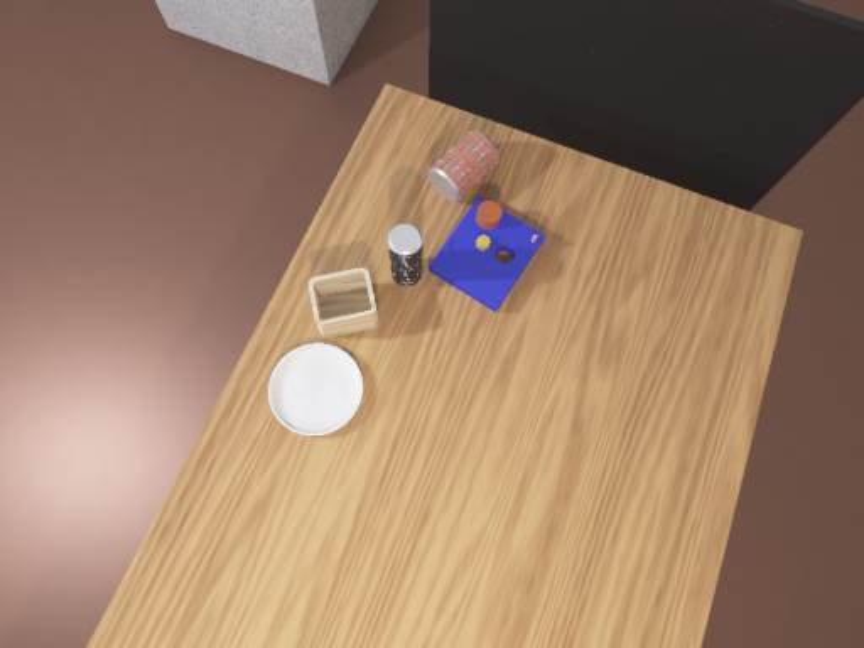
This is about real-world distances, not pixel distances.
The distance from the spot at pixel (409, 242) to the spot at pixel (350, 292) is 6.5 in.
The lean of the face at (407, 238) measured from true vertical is 89 degrees.
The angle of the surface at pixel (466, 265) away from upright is 90 degrees.
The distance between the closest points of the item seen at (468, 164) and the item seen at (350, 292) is 8.2 in.
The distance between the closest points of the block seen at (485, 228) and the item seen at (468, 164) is 0.8 in.
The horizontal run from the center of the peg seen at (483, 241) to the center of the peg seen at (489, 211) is 2.0 in.
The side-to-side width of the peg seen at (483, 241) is 0.9 in.
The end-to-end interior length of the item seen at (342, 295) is 3.3 in.
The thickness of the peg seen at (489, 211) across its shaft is 1.6 in.
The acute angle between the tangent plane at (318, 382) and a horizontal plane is 0 degrees.
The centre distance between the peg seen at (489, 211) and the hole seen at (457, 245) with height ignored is 3.0 in.
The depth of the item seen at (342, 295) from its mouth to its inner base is 2.3 in.
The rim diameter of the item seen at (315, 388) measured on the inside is 5.6 in.
